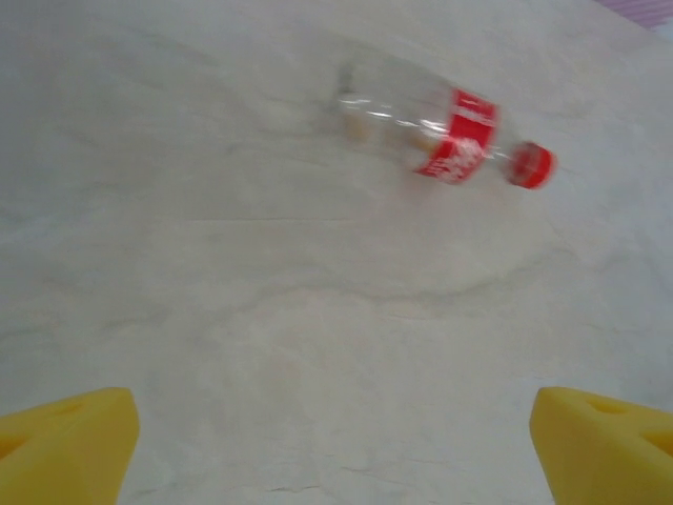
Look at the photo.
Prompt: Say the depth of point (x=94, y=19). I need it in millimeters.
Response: 258 mm

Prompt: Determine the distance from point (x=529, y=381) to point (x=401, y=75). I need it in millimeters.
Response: 245 mm

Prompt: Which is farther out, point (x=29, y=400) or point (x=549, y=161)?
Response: point (x=549, y=161)

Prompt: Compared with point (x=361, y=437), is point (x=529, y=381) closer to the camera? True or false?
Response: false

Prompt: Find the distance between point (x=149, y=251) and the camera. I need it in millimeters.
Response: 239 mm

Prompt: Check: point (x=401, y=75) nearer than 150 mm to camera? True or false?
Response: false

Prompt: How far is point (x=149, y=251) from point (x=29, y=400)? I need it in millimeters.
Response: 95 mm

